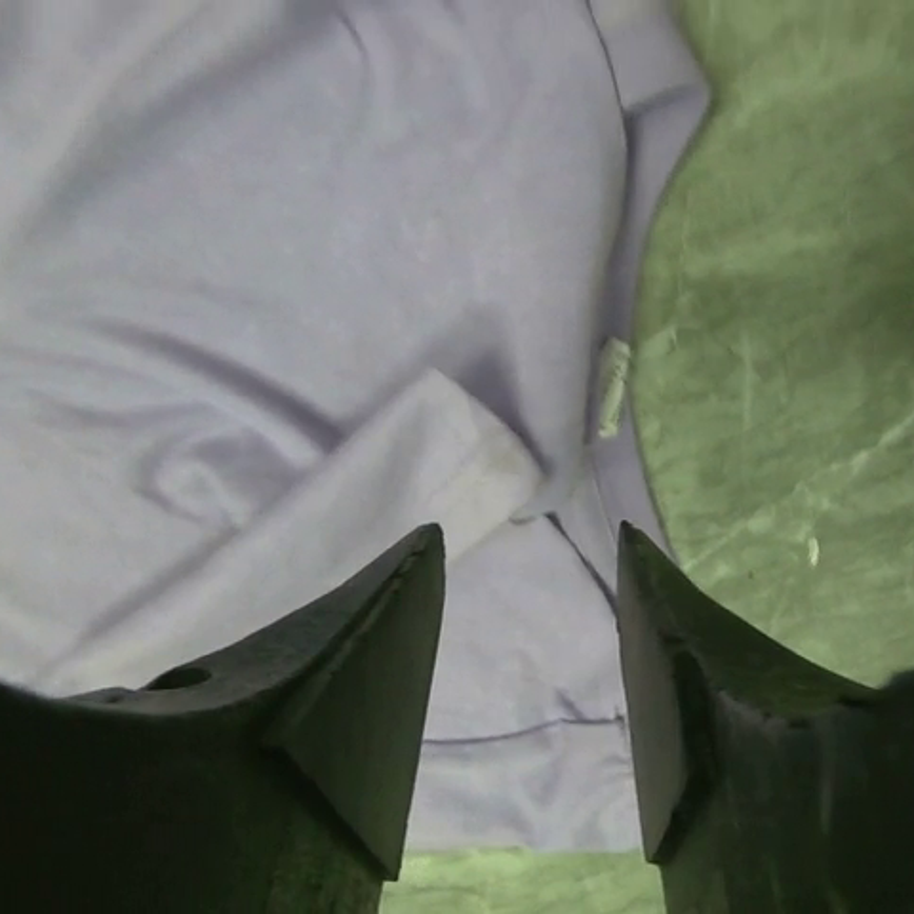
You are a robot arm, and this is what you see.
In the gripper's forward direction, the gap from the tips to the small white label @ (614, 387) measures 0.08 metres.
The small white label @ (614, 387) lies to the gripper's right.
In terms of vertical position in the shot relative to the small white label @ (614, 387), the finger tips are further down.
